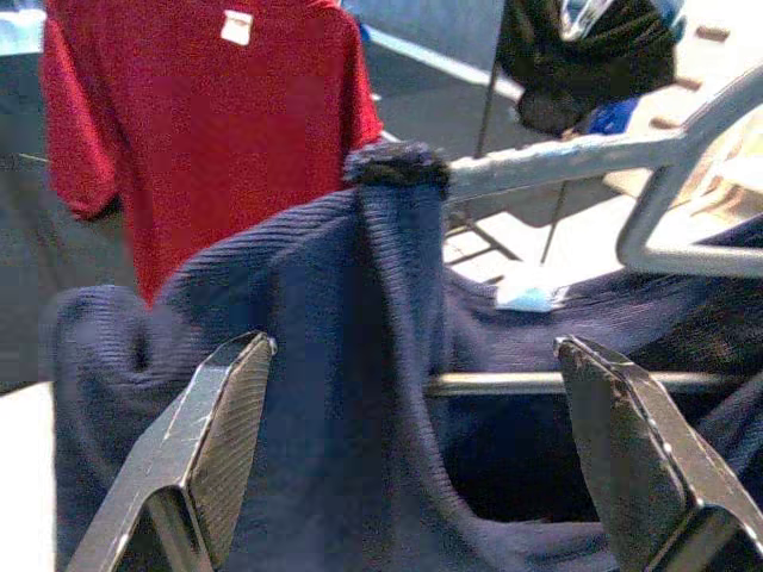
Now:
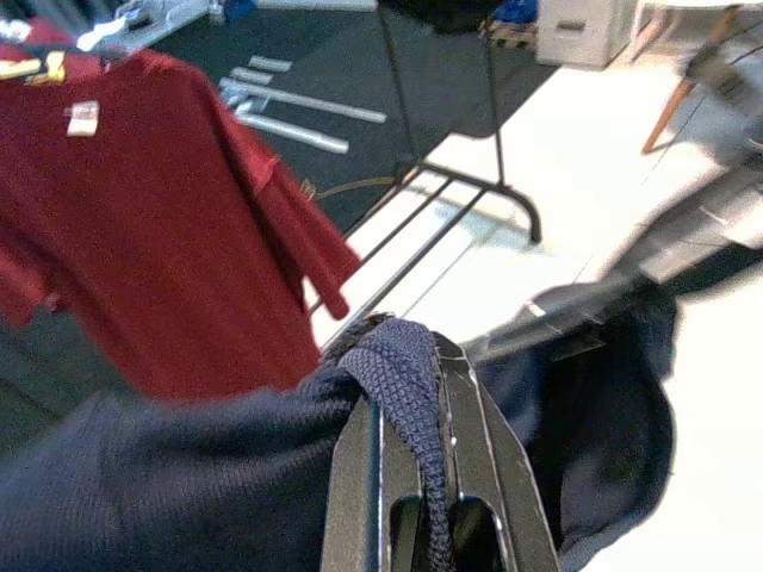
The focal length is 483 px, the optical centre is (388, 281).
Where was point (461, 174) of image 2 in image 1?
[504, 248]
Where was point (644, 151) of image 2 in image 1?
hidden
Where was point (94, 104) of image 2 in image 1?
[250, 16]
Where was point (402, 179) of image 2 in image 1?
[446, 231]
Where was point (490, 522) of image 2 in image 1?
on the gripper
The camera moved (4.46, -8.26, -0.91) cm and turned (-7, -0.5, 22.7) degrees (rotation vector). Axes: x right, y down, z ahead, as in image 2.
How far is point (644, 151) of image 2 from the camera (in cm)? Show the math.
Same point in image 1: hidden, so can't triangulate
Depth ≈ 139.0 cm
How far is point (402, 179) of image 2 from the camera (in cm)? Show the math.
Same point in image 1: (446, 231)
Lens distortion: small
With the camera's turn undone = (446, 231) rotated by (7, 0.5, -22.7) degrees = (415, 152)
Parallax in y = 152 - 179 = -27 px
Pixels from centre = 152 - 281 = -129 px
Depth = (focal length × move down - pixels from centre × move ahead) / parallax = (483 × (-8.26) - (-129) × (-0.91)) / (-27) = (-3989.58 - 117.39) / (-27) = -4106.97 / (-27) = 152.1 cm
